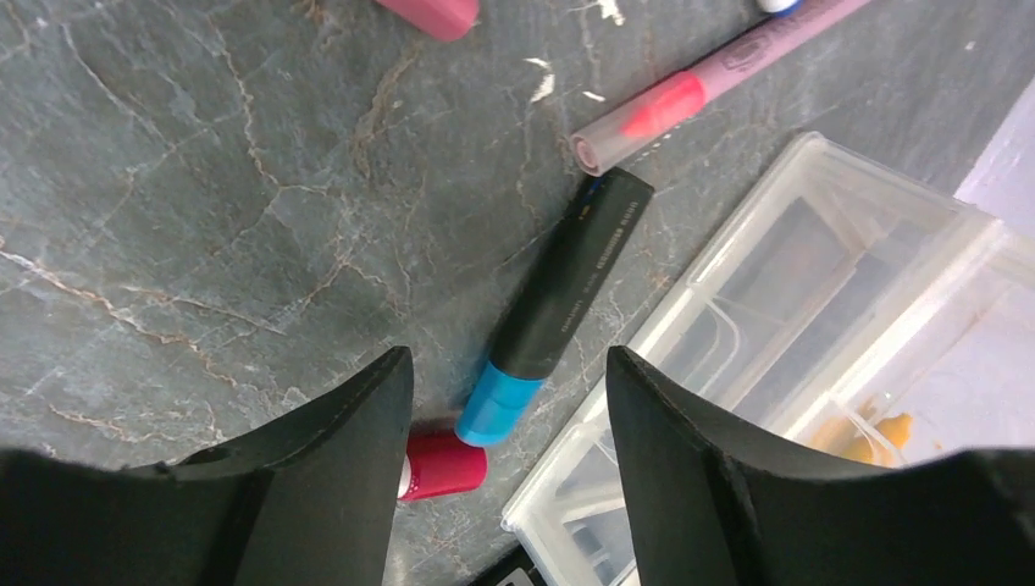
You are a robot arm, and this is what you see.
Query: Does the width of the blue-capped marker located at (605,210) exceed 1 cm? Format: JSON
Result: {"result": true}
Query: Please give distance of the blue-capped marker located at (605,210) from the pink-capped highlighter located at (674,100). I need it in cm. Format: JSON
Result: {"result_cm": 3.5}
Query: Say the depth of the blue-capped marker located at (605,210). I need it in cm. Format: JSON
Result: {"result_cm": 15.3}
Query: What's the z-distance of the pink-capped highlighter located at (674,100) from the camera (cm)? Format: JSON
Result: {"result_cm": 14.5}
